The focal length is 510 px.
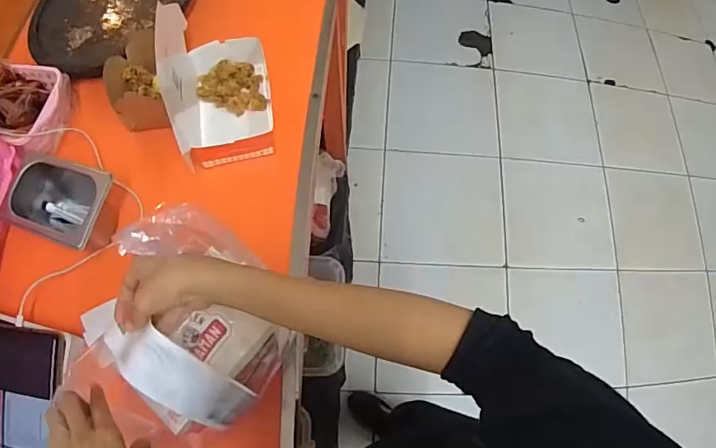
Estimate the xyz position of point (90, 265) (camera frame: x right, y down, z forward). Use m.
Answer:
(-0.420, 0.068, 0.708)

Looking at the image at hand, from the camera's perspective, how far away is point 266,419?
59.5 cm

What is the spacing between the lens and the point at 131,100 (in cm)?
72.5

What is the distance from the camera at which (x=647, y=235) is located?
1.632 metres

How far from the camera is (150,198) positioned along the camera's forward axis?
0.708 metres

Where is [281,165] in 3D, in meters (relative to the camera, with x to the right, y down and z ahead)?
(-0.112, -0.083, 0.727)

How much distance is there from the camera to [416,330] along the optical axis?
36.3cm

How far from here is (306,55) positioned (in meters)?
0.786

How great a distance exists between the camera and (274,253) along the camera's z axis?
742mm

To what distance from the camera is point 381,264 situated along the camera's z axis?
1.562 metres

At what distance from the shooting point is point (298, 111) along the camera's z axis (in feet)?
2.464

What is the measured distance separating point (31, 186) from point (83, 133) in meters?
0.141

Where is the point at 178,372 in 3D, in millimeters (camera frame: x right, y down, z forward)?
(-163, 132, 419)
